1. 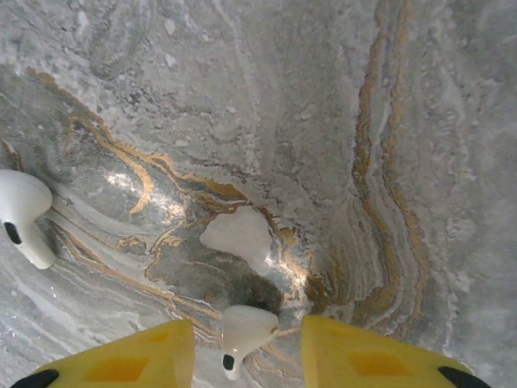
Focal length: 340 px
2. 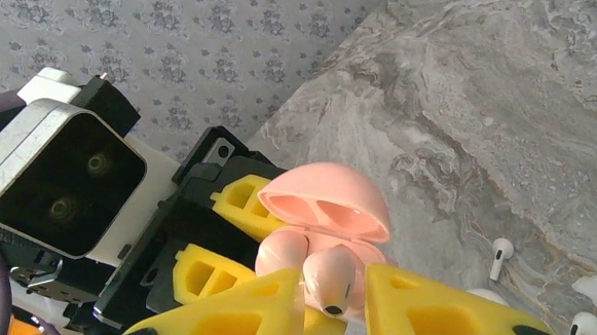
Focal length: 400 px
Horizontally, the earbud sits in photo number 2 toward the right.
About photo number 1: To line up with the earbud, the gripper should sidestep left.
